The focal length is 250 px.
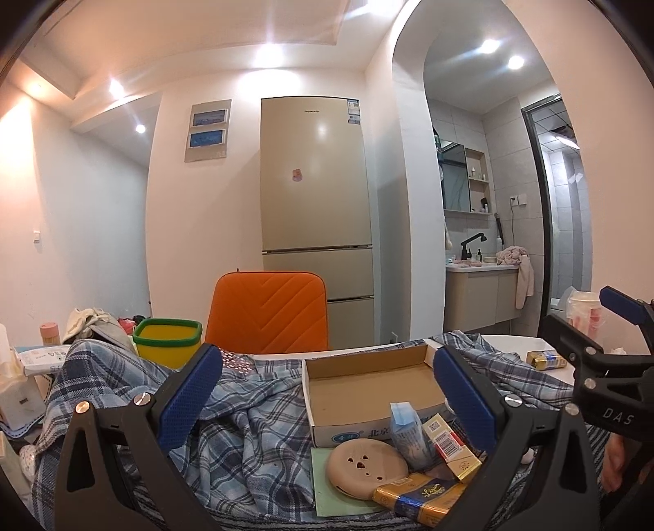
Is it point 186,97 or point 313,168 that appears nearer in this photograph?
point 313,168

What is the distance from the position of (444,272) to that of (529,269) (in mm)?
816

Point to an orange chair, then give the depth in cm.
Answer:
(270,311), 63.0 cm

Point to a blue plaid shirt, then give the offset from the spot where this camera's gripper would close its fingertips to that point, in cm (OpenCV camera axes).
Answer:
(254, 433), offset (-8.7, 16.1, 12.0)

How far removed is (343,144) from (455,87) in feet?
4.675

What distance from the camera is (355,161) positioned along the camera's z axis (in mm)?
1154

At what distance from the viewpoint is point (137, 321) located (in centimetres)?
225.9

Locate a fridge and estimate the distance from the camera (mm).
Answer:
(315, 196), 1134 mm

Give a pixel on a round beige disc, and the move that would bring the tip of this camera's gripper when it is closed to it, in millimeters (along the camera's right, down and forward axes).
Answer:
(364, 466), offset (38, 154, 59)

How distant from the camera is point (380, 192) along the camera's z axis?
64.85 inches

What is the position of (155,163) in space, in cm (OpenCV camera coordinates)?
(-125.4, -80.4, 141.8)

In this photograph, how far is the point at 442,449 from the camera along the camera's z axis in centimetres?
16.8

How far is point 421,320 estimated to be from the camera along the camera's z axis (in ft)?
4.452

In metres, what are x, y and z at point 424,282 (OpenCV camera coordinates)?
(0.554, 0.057, 1.339)

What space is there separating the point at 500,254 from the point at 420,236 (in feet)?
2.904

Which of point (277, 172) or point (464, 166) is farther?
point (464, 166)

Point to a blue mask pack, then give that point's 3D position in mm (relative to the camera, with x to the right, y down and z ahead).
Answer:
(405,429), at (72, 142, 188)

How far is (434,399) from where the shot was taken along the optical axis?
32.0 centimetres

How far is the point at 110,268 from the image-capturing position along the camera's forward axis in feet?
7.263

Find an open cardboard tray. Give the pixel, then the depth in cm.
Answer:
(368, 388), 37.4 cm

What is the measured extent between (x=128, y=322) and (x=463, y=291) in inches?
122.29

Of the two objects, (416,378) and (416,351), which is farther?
(416,351)

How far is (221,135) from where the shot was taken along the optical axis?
1.483 m
